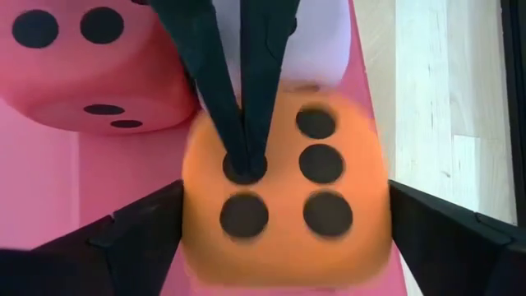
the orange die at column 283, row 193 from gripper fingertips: 0.5 inches.
